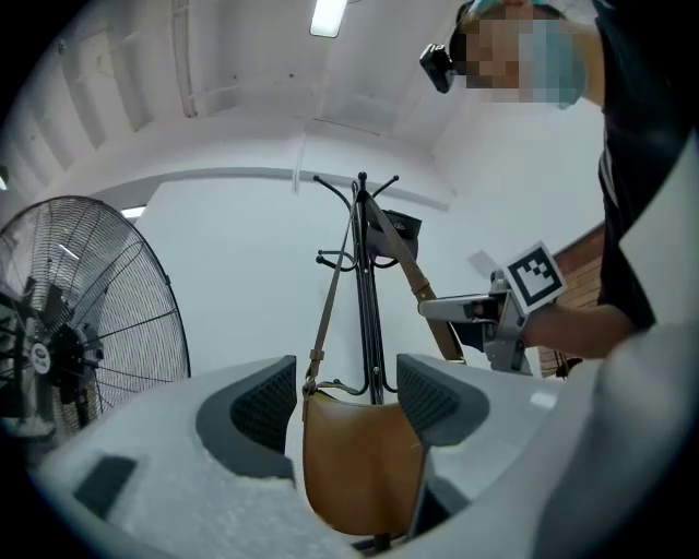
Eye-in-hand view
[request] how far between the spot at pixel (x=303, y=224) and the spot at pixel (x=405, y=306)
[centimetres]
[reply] roughly 67.3 cm
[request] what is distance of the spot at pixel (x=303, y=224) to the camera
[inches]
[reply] roughly 32.6 in
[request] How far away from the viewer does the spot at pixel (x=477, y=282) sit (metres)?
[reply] roughly 1.035 m
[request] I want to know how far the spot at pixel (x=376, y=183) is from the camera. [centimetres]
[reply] roughly 107.7 cm
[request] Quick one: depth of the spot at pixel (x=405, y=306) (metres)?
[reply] roughly 0.785 m
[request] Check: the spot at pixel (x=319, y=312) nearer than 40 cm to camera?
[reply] nope
